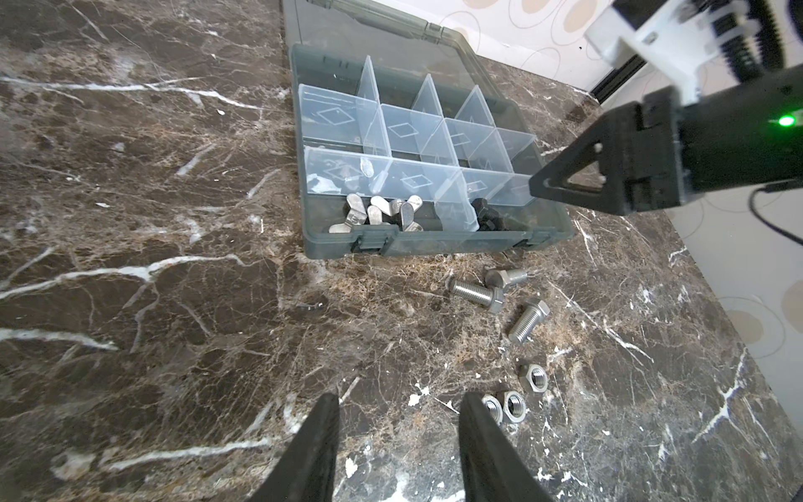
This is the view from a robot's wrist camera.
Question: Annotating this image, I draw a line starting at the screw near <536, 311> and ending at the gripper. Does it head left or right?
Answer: Left.

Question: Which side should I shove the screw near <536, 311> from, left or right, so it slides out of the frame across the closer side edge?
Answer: Left.

